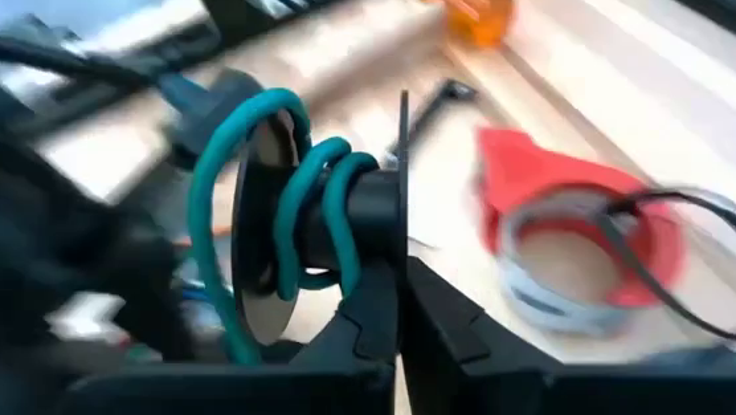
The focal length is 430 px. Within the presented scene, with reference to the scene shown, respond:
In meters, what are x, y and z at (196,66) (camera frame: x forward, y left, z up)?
(0.487, 0.199, 0.163)

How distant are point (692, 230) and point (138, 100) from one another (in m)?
0.538

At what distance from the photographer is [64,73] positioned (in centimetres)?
44.7

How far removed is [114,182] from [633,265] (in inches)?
17.39

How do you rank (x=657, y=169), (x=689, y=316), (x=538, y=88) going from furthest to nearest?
(x=538, y=88) > (x=657, y=169) > (x=689, y=316)

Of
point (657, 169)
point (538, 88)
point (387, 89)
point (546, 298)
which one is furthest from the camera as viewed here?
point (387, 89)

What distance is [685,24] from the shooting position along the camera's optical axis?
0.371 metres

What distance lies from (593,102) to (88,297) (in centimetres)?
36.2

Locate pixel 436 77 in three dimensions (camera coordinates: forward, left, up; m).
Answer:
(0.400, -0.063, 0.120)

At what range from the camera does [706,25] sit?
1.196 ft

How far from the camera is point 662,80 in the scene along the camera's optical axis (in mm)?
345

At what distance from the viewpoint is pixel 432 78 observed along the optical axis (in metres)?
0.400

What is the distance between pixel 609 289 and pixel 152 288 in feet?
0.842

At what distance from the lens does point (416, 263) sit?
0.100 meters

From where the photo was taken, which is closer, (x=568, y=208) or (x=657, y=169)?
(x=568, y=208)

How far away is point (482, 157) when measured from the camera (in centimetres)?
27.4

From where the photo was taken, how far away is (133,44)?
0.523m

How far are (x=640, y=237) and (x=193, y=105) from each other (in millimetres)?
226

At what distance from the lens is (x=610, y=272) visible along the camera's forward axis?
27.3 centimetres

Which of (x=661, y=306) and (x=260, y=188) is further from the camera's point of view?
(x=661, y=306)

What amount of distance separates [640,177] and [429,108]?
16.4cm

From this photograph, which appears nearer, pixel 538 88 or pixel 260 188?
pixel 260 188

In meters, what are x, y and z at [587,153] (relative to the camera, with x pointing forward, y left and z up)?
(0.324, -0.162, 0.040)
